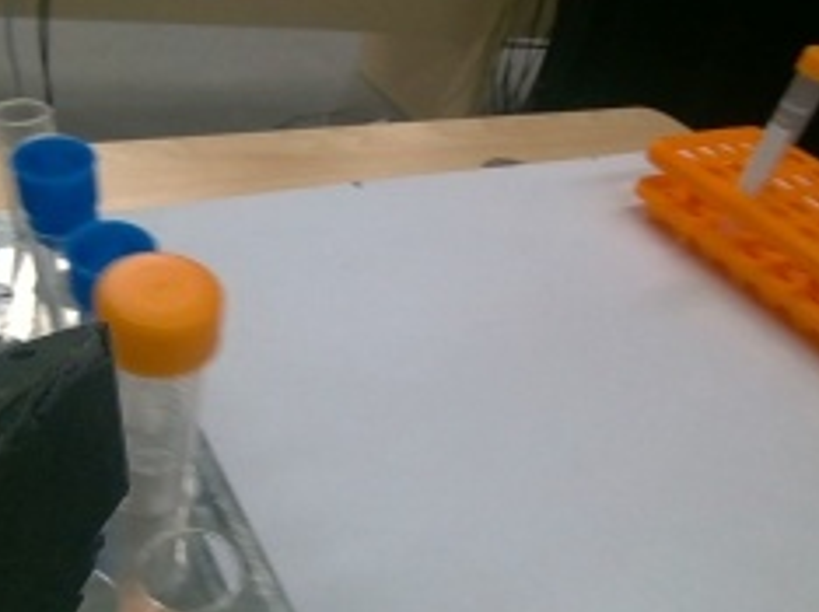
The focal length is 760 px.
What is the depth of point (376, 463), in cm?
28.0
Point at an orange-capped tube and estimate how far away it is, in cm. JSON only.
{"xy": [162, 295], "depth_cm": 12.5}
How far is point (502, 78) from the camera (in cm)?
194.2
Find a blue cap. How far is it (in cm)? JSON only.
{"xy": [54, 162], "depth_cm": 15.1}
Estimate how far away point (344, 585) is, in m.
0.24
